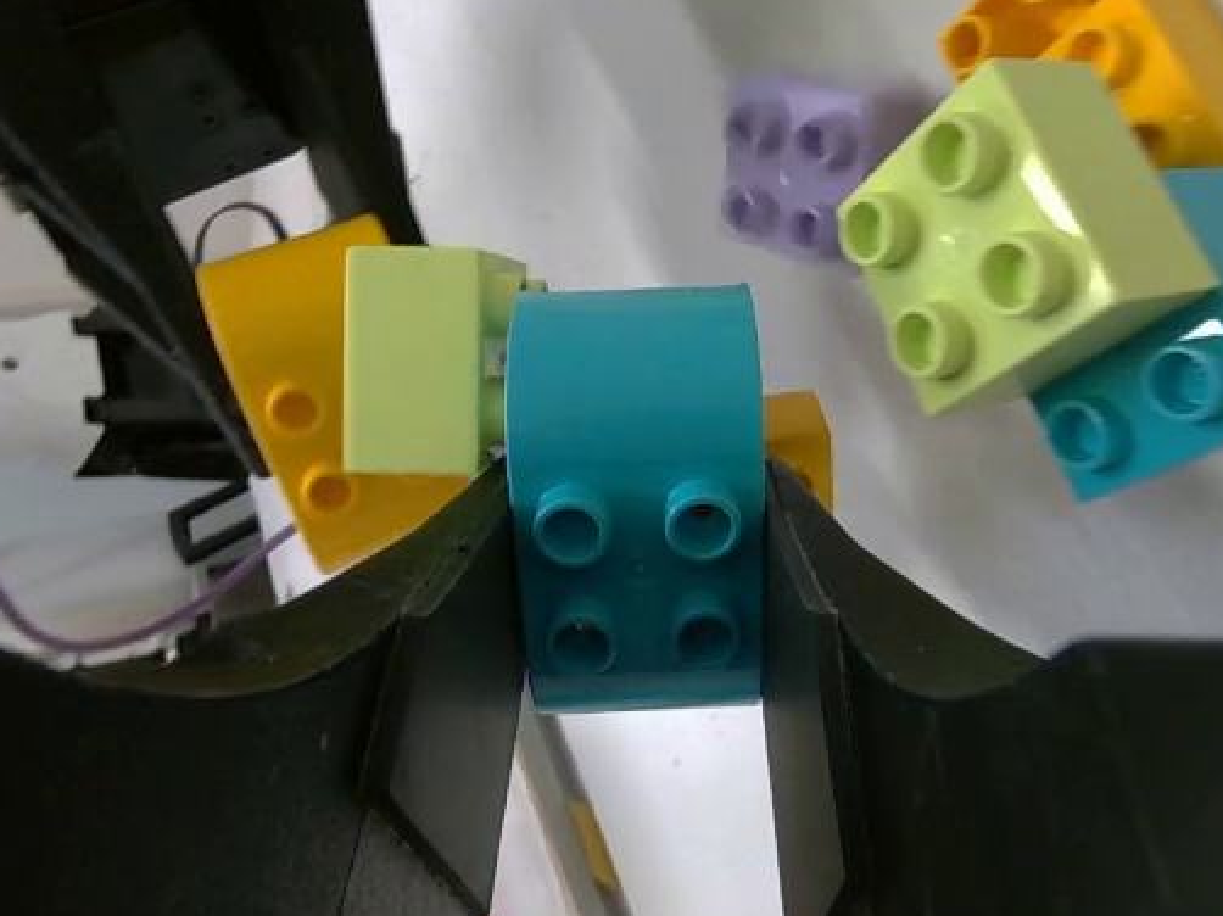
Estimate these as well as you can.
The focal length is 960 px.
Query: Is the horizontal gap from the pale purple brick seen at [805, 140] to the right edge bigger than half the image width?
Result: no
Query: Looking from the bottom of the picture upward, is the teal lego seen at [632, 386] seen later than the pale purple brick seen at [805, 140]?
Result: no
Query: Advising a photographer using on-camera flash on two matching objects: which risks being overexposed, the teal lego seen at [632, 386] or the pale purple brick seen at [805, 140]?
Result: the teal lego
